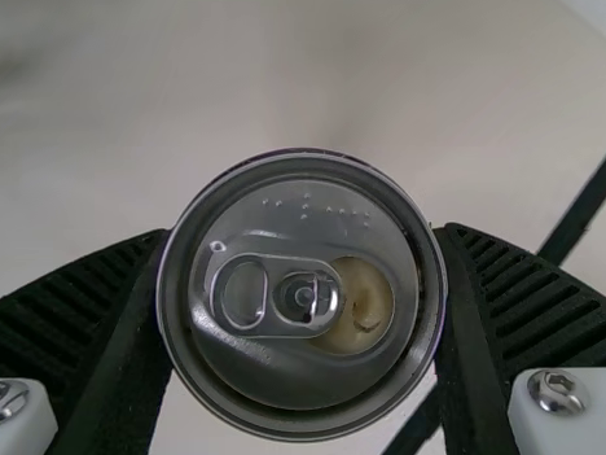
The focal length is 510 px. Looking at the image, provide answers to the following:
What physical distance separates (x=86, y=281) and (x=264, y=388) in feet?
0.126

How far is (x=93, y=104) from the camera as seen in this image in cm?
34.0

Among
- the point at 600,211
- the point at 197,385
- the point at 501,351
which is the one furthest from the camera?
the point at 600,211

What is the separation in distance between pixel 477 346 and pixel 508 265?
2.4cm

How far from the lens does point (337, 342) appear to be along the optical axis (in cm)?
9.8

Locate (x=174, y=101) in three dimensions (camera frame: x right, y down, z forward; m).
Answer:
(-0.084, -0.083, 0.339)

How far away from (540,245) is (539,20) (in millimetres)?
159

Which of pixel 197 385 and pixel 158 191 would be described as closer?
pixel 197 385

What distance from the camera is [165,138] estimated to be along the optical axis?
338mm

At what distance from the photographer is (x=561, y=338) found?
7.6 centimetres

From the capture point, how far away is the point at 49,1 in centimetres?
34.3

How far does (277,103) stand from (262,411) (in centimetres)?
26.8

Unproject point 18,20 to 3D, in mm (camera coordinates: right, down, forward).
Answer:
(-187, -137, 343)

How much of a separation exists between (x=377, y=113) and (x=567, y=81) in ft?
0.452

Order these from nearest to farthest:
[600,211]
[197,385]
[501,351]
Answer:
[501,351], [197,385], [600,211]

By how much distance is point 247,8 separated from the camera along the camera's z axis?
34.2 centimetres

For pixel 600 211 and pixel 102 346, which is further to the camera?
pixel 600 211

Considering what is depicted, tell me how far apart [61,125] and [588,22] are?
36.6cm

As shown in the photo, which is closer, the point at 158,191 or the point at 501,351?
the point at 501,351

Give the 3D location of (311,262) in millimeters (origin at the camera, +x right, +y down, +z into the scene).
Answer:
(2, 6, 95)

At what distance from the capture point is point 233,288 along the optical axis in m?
0.097

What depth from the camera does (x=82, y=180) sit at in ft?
1.108

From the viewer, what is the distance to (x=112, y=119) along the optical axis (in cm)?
33.9
